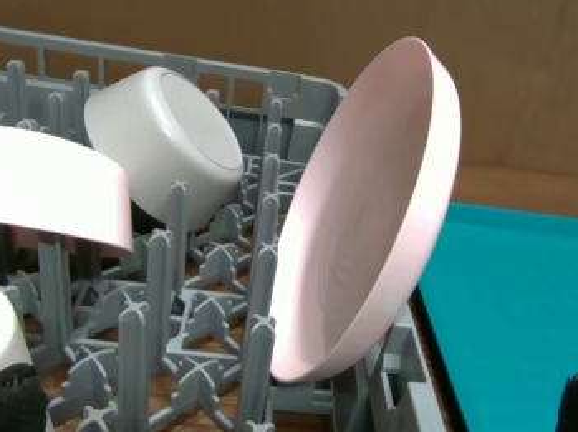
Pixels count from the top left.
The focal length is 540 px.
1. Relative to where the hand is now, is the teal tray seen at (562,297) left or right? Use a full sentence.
Relative to the gripper, the teal tray is on the right.
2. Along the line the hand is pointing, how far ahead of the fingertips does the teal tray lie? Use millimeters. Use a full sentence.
The forward offset of the teal tray from the gripper's fingertips along the gripper's axis is 287 mm.
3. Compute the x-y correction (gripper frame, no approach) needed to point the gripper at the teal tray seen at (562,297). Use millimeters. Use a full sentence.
Aligning the claw with the teal tray seen at (562,297) in the gripper's own frame takes 208 mm to the right and 186 mm down.
